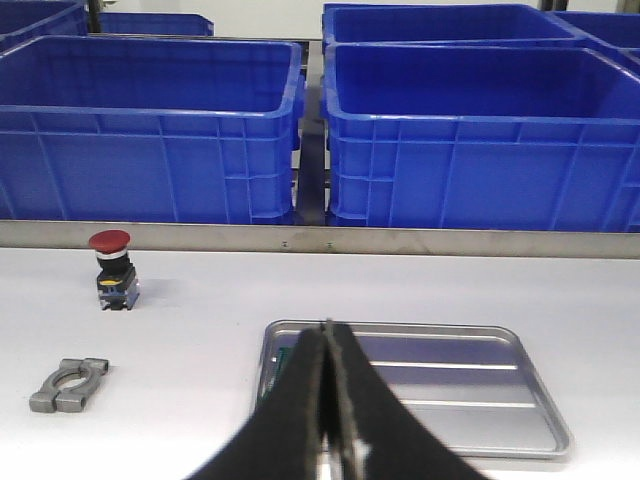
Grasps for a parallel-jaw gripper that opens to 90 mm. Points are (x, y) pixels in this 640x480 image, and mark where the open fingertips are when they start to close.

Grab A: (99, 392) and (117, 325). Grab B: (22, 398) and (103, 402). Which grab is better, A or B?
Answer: B

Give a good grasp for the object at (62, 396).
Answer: [[34, 386], [111, 389]]

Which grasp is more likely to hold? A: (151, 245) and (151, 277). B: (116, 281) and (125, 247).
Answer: B

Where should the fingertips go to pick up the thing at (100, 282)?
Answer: [[82, 271], [144, 259]]

